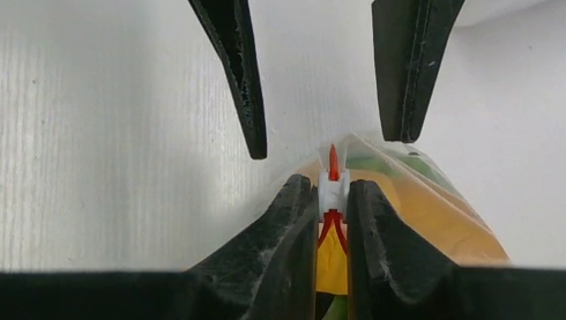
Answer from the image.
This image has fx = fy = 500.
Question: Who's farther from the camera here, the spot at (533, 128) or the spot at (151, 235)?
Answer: the spot at (533, 128)

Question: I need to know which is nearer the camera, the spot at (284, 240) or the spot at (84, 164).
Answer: the spot at (284, 240)

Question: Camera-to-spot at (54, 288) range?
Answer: 4 centimetres

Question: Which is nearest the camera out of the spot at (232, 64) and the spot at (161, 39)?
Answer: the spot at (232, 64)

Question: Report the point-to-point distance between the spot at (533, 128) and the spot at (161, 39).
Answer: 35 centimetres

